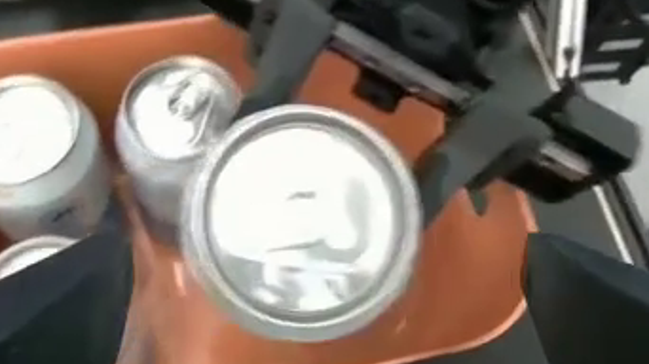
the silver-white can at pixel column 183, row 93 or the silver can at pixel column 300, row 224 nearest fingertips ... The silver can
